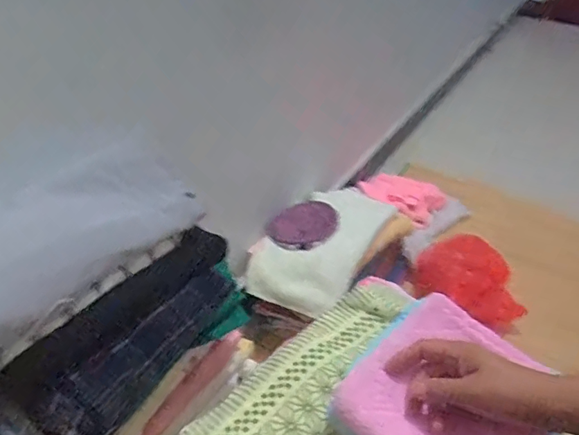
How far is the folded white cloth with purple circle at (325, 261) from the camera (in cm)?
96.8
